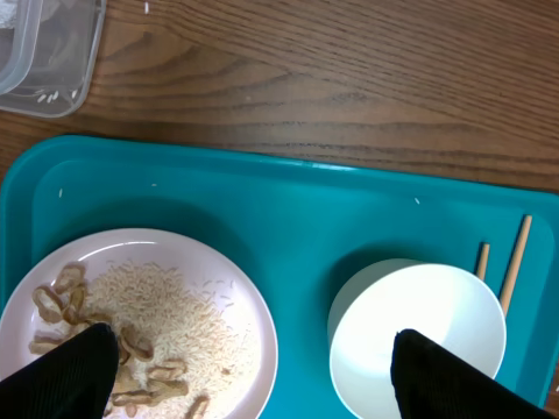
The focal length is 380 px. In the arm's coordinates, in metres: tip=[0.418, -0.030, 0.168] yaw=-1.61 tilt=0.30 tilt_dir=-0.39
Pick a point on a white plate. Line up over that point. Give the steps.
White plate: at (106, 249)
Spot straight below the gripper: (229, 215)
Offset right in the image ≈ -0.082 m
Offset up in the image ≈ -0.021 m
Image right, in the arm's axes = (cos(yaw), sin(yaw)) = (cos(-1.61), sin(-1.61)) = (-0.039, -0.999)
Image up, in the arm's axes = (-sin(yaw), cos(yaw)) = (0.999, -0.039)
Move = offset right × image right + offset up × image up = -0.082 × (-0.039, -0.999) + (-0.021) × (0.999, -0.039) = (-0.018, 0.083) m
Goal = tip + move = (0.418, -0.030) + (-0.018, 0.083) = (0.400, 0.053) m
Length of the move = √((-0.018)² + 0.083²) = 0.085 m
Lined up to begin with (within 0.02 m)? 0.085 ≥ 0.02, so no
